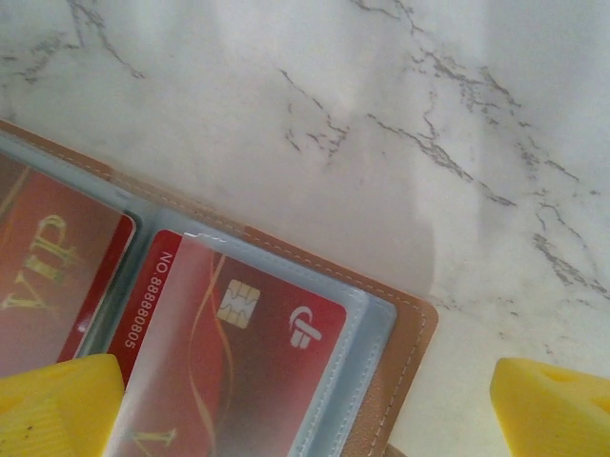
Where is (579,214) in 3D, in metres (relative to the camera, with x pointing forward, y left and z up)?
(0.102, -0.075, 0.005)

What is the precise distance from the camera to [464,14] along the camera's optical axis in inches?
4.08

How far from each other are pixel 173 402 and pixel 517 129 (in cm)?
11.8

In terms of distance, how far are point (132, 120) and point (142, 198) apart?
0.95 inches

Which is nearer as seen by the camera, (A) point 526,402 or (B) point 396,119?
(A) point 526,402

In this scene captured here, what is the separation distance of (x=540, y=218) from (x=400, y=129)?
46 millimetres

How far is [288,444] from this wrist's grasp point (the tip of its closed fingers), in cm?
1.8

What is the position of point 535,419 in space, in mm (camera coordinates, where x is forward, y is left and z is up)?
(78, -48, -39)

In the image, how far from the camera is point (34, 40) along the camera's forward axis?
0.370 ft

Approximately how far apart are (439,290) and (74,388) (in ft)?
0.298

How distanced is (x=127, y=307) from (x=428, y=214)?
0.085 m

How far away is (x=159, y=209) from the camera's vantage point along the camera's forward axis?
0.343 feet

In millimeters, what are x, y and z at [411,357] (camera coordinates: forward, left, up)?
(98, -28, -33)

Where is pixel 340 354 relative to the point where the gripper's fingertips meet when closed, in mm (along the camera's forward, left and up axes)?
(0, -8, 5)

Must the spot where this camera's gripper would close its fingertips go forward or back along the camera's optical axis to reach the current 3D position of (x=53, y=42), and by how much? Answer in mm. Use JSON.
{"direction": "forward", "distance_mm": 19}

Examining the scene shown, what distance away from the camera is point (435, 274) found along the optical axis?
0.104 meters

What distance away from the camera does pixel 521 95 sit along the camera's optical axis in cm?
10.3

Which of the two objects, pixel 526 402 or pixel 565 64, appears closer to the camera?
pixel 526 402

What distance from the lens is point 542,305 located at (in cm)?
10.2

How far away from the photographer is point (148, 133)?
0.362 feet

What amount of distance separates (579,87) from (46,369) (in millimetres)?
150

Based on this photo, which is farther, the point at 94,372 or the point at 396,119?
the point at 396,119

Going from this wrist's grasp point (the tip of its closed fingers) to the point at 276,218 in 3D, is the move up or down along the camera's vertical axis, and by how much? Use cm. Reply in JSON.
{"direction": "up", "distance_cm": 4.0}

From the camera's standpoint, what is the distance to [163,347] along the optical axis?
96 millimetres

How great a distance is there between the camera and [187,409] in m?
0.096
